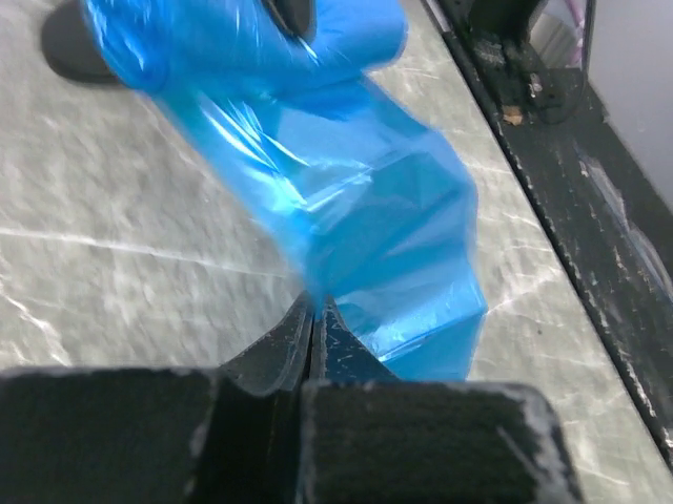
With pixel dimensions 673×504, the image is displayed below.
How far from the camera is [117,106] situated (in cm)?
32.7

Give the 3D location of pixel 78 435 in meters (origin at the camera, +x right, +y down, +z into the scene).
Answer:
(-0.020, 0.014, 0.031)

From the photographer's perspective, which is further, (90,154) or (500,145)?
(500,145)

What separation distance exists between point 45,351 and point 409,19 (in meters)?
0.430

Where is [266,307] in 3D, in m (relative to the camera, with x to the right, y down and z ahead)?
(-0.045, 0.034, 0.271)

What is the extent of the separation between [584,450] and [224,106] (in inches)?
11.33

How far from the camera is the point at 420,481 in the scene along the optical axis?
0.029 meters

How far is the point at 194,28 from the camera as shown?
88mm

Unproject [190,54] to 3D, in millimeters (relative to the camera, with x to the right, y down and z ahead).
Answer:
(-32, -44, 90)

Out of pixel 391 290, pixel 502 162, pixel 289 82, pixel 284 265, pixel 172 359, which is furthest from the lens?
pixel 502 162

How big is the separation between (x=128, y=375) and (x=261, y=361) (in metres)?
0.053

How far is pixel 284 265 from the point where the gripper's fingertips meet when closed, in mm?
139

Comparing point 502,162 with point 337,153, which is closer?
point 337,153

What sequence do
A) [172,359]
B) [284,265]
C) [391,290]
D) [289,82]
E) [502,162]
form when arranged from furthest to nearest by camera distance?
[502,162]
[284,265]
[172,359]
[391,290]
[289,82]

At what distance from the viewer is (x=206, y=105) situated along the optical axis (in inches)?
4.13

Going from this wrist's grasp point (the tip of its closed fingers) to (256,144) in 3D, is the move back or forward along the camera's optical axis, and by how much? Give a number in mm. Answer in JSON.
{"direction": "back", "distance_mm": 35}

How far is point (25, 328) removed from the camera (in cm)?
24.6

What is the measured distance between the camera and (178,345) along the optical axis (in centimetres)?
25.3

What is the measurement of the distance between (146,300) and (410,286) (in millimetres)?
180

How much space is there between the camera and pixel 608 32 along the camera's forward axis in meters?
0.451

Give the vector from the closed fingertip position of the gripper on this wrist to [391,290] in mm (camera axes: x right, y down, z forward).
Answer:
(28, -4, 10)

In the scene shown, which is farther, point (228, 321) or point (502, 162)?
point (502, 162)

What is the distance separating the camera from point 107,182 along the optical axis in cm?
29.7

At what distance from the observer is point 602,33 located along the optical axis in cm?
45.0

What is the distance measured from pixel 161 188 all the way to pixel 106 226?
46mm

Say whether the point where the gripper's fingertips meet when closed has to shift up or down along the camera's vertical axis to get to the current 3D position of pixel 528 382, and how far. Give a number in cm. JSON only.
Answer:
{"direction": "down", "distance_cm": 6.7}

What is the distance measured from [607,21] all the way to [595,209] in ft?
0.892
